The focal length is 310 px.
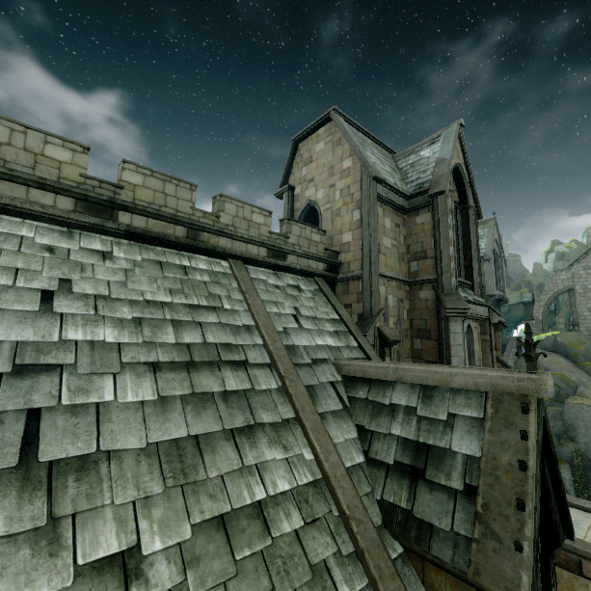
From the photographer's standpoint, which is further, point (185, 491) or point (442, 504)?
point (442, 504)

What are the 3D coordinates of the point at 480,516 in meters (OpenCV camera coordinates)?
(3.11, 3.71, 5.22)

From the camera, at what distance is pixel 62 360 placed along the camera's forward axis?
17.5 feet

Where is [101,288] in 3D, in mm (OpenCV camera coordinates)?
(-4388, -157, 6944)

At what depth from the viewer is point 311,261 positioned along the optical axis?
517 inches

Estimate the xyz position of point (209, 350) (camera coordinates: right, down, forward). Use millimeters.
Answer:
(-2030, 1293, 7271)

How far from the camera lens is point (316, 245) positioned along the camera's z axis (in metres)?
13.4

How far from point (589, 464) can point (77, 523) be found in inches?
1218

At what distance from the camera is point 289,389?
24.7 ft

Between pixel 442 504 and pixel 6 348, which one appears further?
pixel 442 504

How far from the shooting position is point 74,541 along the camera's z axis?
12.5 feet

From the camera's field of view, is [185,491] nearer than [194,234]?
Yes

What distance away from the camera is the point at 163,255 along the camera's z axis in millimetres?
9059

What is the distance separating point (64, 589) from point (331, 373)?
6.74 meters

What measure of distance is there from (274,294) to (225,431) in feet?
17.9

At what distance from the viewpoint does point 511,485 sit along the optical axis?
5178 millimetres

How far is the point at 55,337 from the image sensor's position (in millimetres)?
5567

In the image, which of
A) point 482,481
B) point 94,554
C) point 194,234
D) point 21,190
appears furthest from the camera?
point 194,234

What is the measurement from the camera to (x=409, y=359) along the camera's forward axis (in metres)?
14.0

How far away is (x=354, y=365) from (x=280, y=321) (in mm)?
2606

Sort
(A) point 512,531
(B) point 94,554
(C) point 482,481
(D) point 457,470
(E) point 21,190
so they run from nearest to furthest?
(B) point 94,554, (A) point 512,531, (C) point 482,481, (D) point 457,470, (E) point 21,190

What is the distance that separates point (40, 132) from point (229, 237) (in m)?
5.42

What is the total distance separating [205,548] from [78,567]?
1569mm
